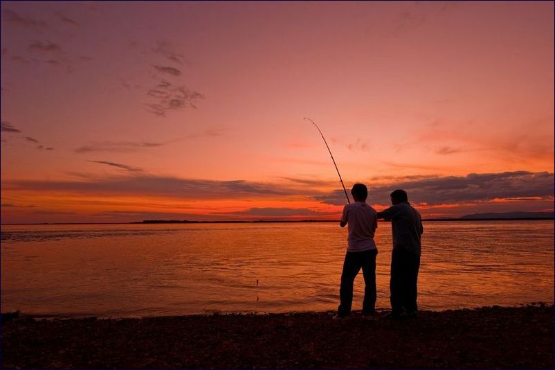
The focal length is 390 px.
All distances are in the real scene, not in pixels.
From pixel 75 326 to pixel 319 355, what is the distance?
21.1 feet

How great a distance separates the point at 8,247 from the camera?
4256cm

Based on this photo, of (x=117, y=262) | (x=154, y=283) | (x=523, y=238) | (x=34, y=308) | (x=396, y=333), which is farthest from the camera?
(x=523, y=238)

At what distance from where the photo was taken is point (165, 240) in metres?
58.1

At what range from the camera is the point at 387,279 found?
17141 mm

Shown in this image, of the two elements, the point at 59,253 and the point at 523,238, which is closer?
the point at 59,253

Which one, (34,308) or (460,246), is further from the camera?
(460,246)

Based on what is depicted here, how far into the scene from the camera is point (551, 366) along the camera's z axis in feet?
17.9

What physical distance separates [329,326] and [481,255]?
2574 cm

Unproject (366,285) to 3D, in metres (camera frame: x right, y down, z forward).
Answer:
(1.88, 2.12, 8.26)

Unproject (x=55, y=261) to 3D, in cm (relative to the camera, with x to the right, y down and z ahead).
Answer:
(-1548, 532, 2712)

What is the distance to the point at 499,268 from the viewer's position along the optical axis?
2122cm

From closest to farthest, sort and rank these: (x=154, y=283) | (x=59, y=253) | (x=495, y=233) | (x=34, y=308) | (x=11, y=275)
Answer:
1. (x=34, y=308)
2. (x=154, y=283)
3. (x=11, y=275)
4. (x=59, y=253)
5. (x=495, y=233)

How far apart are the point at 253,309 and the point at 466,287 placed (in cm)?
881

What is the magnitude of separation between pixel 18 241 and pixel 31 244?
8.86m

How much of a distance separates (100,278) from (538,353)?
60.3 feet

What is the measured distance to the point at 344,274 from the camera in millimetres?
8031

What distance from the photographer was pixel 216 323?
31.0ft

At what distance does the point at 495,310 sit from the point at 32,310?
14120 millimetres

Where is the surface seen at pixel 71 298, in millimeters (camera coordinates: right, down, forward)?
(-7773, 4272, 14719)

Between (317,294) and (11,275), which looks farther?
(11,275)

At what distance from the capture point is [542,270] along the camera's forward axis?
67.5 feet

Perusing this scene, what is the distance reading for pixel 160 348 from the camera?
6.98m
